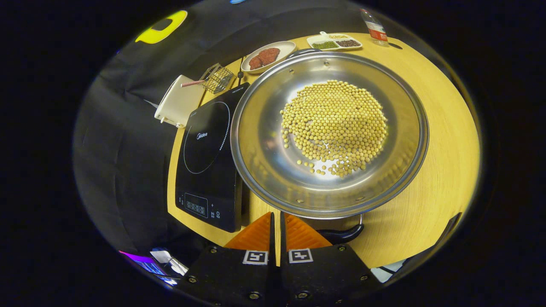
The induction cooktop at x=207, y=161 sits 261 millimetres from the camera.
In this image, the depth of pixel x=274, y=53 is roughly 330 millimetres.
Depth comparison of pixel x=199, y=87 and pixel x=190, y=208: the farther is pixel x=199, y=87.
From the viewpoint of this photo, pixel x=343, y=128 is 175 millimetres away.
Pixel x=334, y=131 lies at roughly 181 millimetres from the camera.
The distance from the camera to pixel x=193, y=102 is 432 millimetres.
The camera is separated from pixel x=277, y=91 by 223 millimetres.
